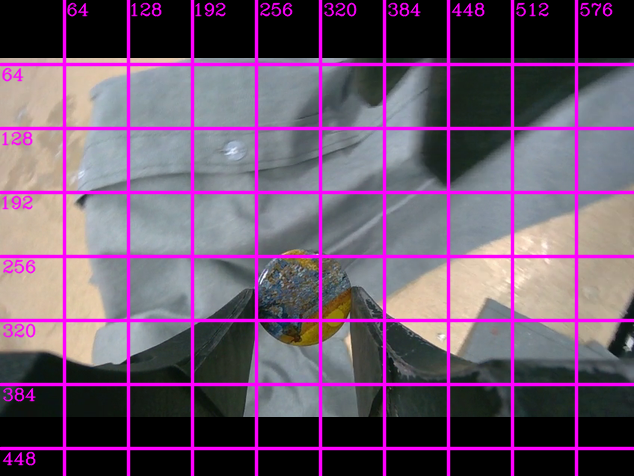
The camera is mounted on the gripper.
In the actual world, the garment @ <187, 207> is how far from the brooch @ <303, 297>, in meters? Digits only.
0.105

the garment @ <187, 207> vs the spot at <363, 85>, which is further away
garment @ <187, 207>

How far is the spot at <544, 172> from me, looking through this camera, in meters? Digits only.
0.236

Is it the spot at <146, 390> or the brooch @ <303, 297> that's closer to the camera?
spot at <146, 390>

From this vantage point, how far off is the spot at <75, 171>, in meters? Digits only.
0.311

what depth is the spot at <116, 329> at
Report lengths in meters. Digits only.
0.221

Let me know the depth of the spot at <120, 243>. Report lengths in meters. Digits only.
0.183

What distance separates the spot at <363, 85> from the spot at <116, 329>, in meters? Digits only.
0.223

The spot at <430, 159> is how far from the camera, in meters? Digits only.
0.067

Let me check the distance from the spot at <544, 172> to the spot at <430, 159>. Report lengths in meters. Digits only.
0.223

